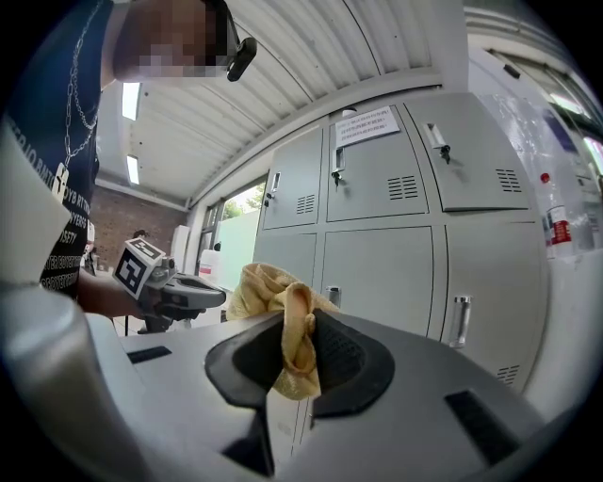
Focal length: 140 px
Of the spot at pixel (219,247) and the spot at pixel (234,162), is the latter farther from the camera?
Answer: Nope
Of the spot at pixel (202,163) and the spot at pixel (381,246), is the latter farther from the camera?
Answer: Nope
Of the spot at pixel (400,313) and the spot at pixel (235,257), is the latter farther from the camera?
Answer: Yep
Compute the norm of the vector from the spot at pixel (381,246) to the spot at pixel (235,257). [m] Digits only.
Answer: 2.36
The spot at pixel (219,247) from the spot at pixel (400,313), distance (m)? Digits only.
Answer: 3.06
